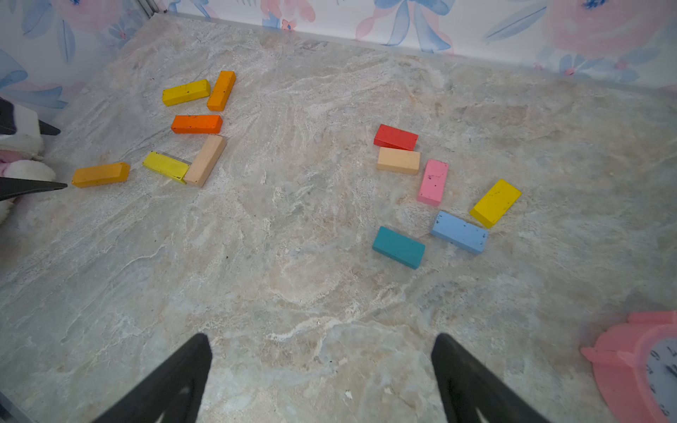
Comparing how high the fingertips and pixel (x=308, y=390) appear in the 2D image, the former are higher.
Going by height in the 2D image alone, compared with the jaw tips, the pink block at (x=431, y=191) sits higher.
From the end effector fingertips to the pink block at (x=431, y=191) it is 11.3 inches.
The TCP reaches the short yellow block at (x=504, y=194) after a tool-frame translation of 9.3 inches right, 1.3 inches down and 9.0 inches forward.
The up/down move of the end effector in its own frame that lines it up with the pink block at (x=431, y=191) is 1.4 inches down.
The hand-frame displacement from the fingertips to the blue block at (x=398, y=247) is 3.7 inches right, 3.4 inches down and 7.5 inches forward.
